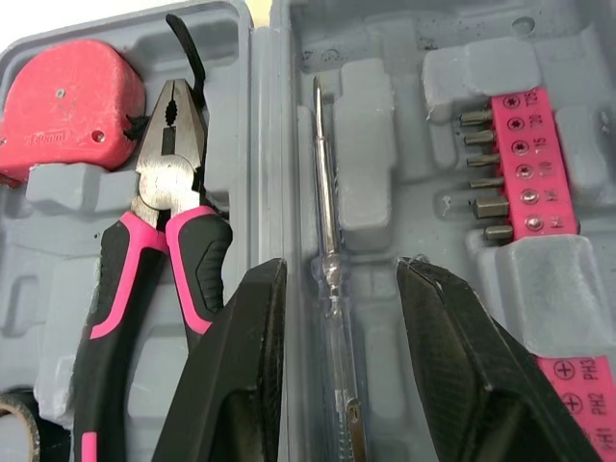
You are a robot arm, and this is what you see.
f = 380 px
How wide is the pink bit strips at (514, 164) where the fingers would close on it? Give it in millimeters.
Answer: 16 mm.
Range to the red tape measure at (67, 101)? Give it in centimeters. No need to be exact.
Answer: 15 cm.
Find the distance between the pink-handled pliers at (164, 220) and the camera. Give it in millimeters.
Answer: 134 mm.
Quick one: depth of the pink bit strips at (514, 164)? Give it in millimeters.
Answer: 107 mm.
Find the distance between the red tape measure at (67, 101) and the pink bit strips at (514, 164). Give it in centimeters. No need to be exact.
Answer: 17 cm.
